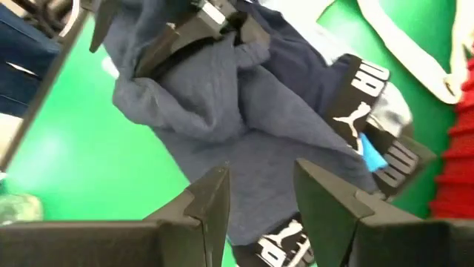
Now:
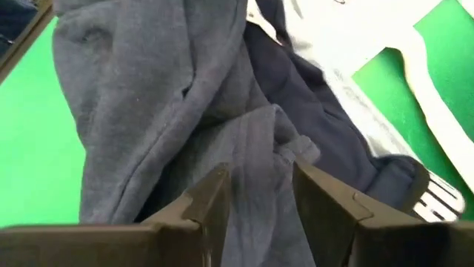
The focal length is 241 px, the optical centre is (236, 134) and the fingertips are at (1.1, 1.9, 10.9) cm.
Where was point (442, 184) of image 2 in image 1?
[373, 65]
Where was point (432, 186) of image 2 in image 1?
[364, 67]
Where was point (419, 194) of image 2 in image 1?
[354, 73]
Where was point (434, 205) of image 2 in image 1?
[366, 79]
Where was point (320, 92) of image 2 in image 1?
[282, 29]
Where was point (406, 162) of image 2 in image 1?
[345, 56]
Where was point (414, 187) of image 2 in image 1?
[349, 69]
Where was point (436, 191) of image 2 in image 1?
[367, 69]
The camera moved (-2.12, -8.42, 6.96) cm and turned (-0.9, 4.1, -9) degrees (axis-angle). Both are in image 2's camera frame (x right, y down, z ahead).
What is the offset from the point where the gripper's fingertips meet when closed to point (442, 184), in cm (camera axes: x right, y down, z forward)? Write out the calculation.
Match in image 1: (373, 65)
Lens distortion: small
Without the rotation = (373, 65) rotated by (0.9, -4.1, 9) degrees = (360, 84)
Shift in y = 84 − 184 = -100 px
Pixels from centre = 84 − 134 = -50 px
Depth = (focal length × move down − pixels from centre × move ahead) / shift = (241 × (-8.42) − (-50) × 6.96) / (-100) = (-2029.22 − (-348)) / (-100) = -1681.22 / (-100) = 16.8 cm
Right of the camera = (x − centre x) × depth / focal length = (442 − 236) × 16.8 / 241 = 14.4 cm
Down from the camera = (y − centre y) × depth / focal length = (184 − 134) × 16.8 / 241 = 3.5 cm
From the fingertips = (right, down, depth) − fingertips = (14.4, 3.5, 16.8) − (1.1, 1.9, 10.9) = (13.3, 1.6, 5.9) cm
Between the fingers? no
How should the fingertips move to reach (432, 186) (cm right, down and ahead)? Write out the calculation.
Match in image 1: (364, 67)
Lens distortion: small
Without the rotation = (364, 67) rotated by (0.9, -4.1, 9) degrees = (352, 84)
Shift in y = 84 − 186 = -102 px
Pixels from centre = 84 − 134 = -50 px
Depth = (focal length × move down − pixels from centre × move ahead) / shift = (241 × (-8.42) − (-50) × 6.96) / (-102) = (-2029.22 − (-348)) / (-102) = -1681.22 / (-102) = 16.5 cm
Right of the camera ≈ 13.6 cm
Down from the camera ≈ 3.6 cm
From the fingertips = (right, down, depth) − fingertips = (13.6, 3.6, 16.5) − (1.1, 1.9, 10.9) = (12.5, 1.7, 5.6) cm
Between the fingers? no
